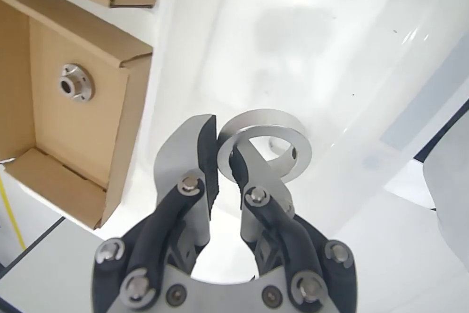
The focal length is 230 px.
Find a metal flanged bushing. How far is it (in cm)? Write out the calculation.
Position in the image: (76, 85)
Edges: (60, 77), (93, 88)
Apparent span = √((93 − 60)² + (88 − 77)²) = 35 px
Physical span ≈ 4.5 cm
Distance from the camera = focal length × physical span / apparent span = 230 × 4.5 / 35 = 29.6 cm
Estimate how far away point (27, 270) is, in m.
0.62
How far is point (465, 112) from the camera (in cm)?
26.5
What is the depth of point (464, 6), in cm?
16.2
